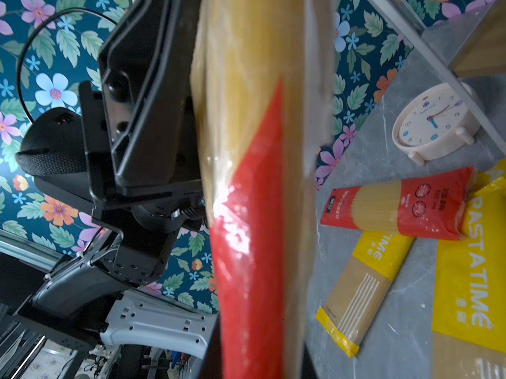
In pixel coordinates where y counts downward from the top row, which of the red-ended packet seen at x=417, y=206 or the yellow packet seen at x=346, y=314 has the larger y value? the yellow packet
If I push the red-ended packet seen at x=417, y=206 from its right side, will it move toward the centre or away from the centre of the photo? toward the centre
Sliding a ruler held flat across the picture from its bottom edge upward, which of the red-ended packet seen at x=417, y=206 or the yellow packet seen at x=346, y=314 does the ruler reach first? the yellow packet
